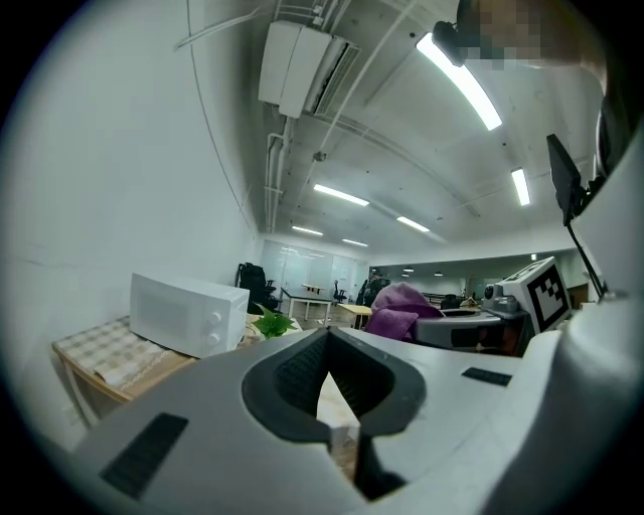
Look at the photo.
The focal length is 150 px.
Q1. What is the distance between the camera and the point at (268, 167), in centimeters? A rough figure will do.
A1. 223 cm.

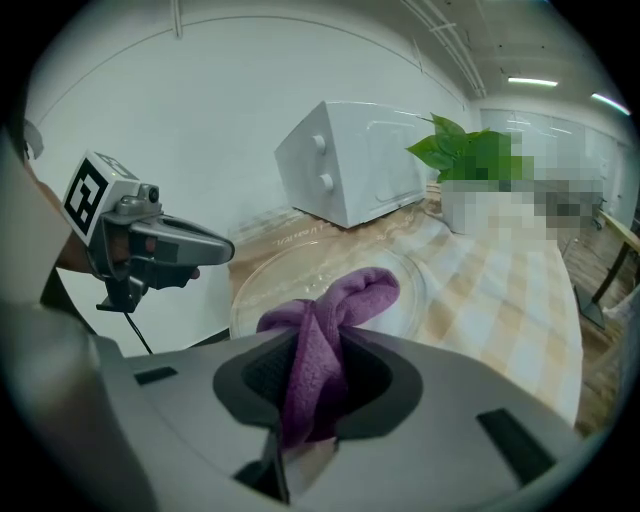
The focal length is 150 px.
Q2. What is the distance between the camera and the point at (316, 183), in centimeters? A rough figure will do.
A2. 34 cm.

